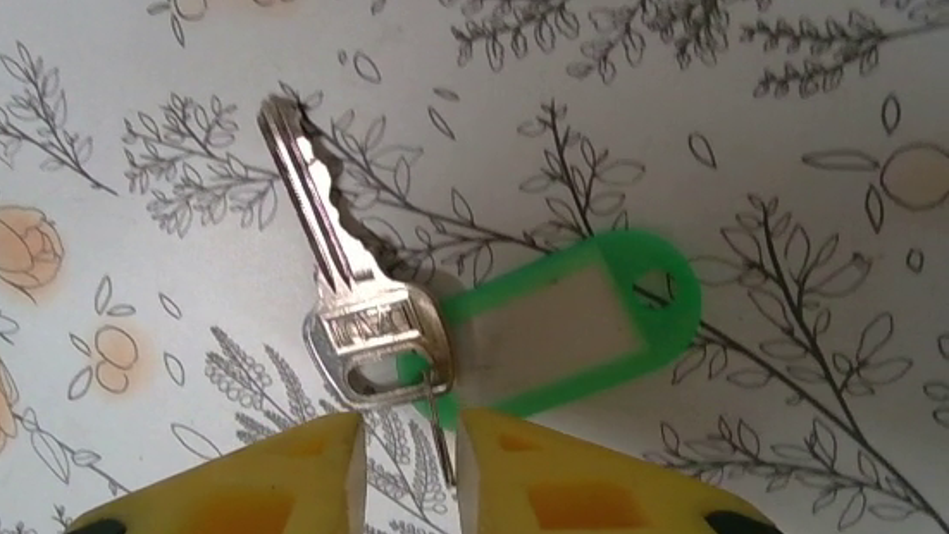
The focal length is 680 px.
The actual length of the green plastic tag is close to 40 millimeters.
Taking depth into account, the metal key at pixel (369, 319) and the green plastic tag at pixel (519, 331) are 24 millimeters apart.
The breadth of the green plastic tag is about 23 millimeters.
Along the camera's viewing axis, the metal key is 111 millimeters out.
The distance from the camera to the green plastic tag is 106 millimeters.
